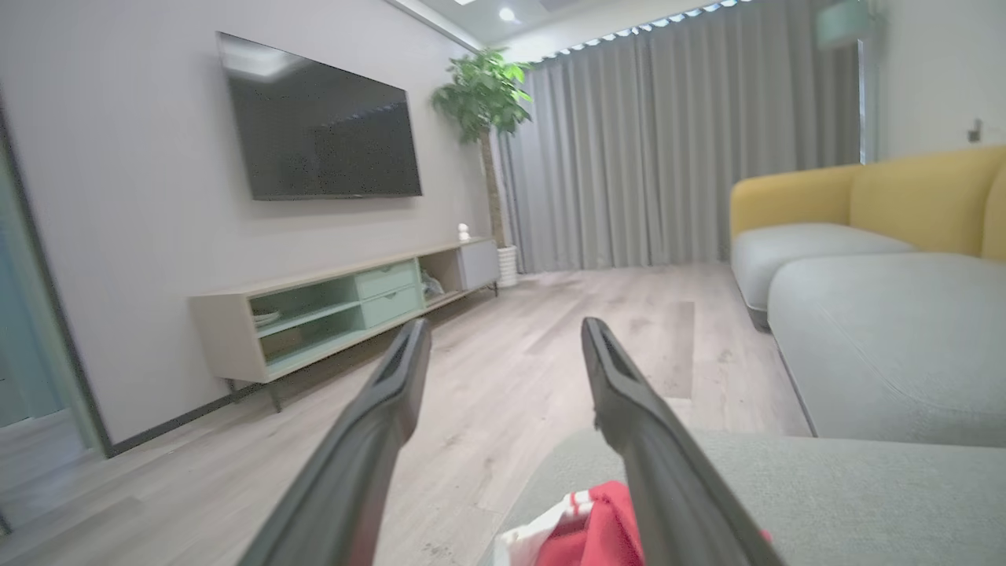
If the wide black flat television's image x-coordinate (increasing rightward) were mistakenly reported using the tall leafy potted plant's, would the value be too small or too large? Too large
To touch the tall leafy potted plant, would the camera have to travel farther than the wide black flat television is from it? Yes
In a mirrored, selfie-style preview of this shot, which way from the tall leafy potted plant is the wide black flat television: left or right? Right
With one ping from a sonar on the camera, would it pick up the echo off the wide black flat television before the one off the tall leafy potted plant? Yes
